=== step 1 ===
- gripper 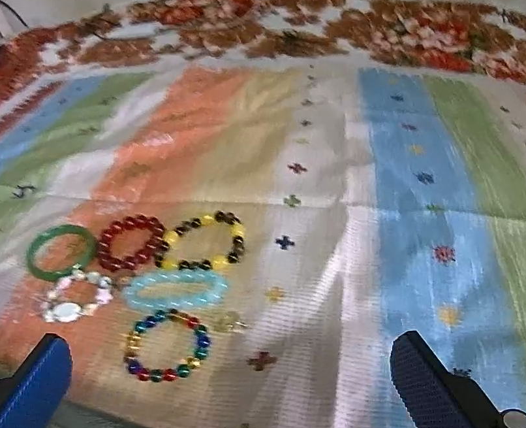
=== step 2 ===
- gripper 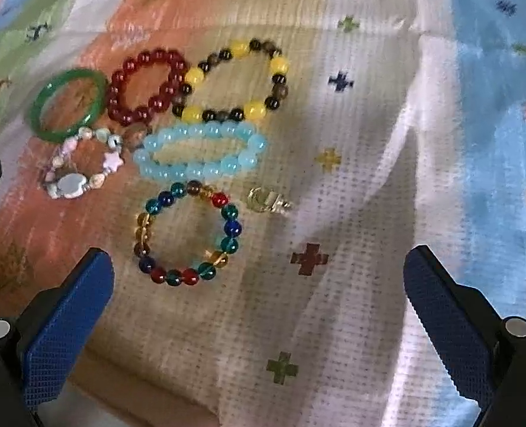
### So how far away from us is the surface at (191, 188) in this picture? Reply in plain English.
The surface at (191, 188) is at a depth of 20.8 cm.

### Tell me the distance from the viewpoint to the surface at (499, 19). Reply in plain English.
The surface at (499, 19) is at a depth of 21.6 cm.

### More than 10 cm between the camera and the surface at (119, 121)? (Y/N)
Y

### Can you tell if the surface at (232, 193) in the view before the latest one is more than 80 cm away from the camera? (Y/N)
N

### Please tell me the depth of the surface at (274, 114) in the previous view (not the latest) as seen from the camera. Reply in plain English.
Looking through the camera, the surface at (274, 114) in the previous view (not the latest) is about 54.3 cm away.

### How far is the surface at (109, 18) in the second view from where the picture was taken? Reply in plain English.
From the lens, the surface at (109, 18) in the second view is about 29.3 cm away.

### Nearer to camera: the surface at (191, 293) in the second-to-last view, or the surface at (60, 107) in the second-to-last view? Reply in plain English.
Comparing the surface at (191, 293) in the second-to-last view and the surface at (60, 107) in the second-to-last view, the smaller distance from the camera belongs to the surface at (191, 293) in the second-to-last view.

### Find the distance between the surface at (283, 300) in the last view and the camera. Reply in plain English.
In camera coordinates, the surface at (283, 300) in the last view has a depth of 18.0 cm.

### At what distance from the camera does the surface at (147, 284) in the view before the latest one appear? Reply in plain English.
As far as I can tell, the surface at (147, 284) in the view before the latest one is 31.5 cm from the camera.

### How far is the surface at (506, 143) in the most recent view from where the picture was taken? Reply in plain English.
The camera is separated from the surface at (506, 143) in the most recent view by 18.6 cm.

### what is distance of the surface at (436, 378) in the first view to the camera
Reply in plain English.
The z-distance from the camera to the surface at (436, 378) in the first view is 8.5 cm.

